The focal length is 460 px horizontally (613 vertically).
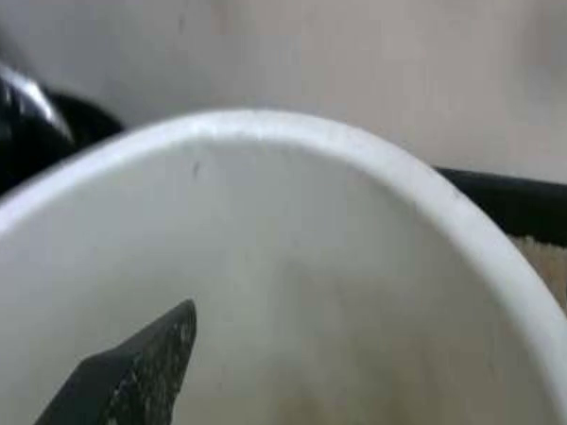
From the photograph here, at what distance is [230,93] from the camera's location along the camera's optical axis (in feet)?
1.630

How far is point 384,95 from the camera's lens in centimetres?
40.6

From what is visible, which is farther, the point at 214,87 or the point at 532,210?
the point at 214,87

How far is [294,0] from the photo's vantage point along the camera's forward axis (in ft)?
1.276

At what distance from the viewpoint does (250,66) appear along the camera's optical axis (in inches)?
18.09

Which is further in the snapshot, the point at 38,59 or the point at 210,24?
the point at 38,59

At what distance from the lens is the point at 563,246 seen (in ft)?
1.227

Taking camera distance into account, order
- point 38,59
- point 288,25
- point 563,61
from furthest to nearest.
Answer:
point 38,59 > point 288,25 > point 563,61

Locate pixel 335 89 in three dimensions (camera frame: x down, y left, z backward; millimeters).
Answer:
(-85, -49, -426)

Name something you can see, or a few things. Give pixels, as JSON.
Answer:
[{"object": "trash bin", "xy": [318, 311]}]

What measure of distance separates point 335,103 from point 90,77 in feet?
1.054

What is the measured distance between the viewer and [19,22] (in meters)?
0.581

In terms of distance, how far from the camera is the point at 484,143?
1.262ft

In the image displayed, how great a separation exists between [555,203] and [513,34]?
0.398 feet

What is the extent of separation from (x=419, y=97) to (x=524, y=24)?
0.100 meters

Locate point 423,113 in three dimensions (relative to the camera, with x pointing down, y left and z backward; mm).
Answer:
(-66, -124, -398)

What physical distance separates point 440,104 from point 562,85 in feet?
0.315

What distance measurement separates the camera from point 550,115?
338 millimetres
